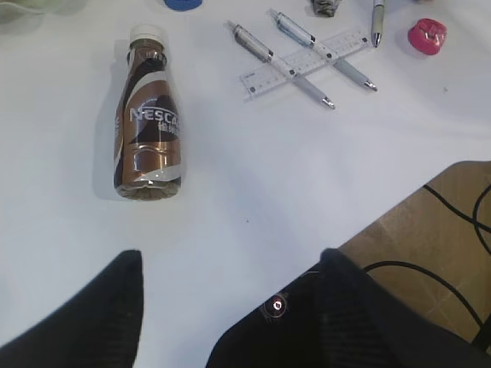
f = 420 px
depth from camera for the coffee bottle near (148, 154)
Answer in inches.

The camera is 13.7 in from the coffee bottle near (148, 154).

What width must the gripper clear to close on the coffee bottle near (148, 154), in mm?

Probably around 53 mm.

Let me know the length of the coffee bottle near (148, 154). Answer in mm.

Roughly 167 mm at its longest.

